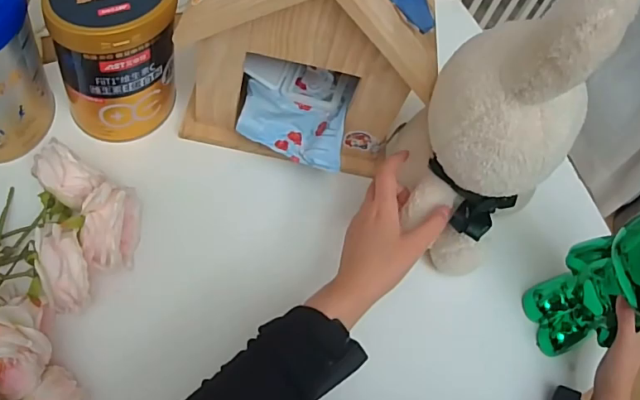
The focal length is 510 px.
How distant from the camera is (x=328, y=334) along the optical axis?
40.1 cm

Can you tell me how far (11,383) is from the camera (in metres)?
0.328

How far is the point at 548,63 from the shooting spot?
29.1 centimetres

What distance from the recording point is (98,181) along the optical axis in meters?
0.445

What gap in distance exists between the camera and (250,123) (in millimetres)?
497

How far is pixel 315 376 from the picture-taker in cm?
39.3

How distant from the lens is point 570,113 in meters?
0.360

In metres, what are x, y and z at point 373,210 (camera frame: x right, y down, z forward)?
(0.047, 0.009, 0.446)

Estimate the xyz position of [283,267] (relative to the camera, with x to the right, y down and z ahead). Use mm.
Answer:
(-34, 63, 466)

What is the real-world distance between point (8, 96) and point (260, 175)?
27.6cm

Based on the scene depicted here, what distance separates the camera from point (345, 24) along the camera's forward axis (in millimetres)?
392

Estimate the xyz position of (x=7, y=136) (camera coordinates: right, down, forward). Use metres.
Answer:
(-0.325, -0.062, 0.452)

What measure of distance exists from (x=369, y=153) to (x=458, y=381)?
26.0cm

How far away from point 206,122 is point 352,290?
0.244 metres

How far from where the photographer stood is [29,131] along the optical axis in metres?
0.473

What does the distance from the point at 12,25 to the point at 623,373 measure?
0.659 m
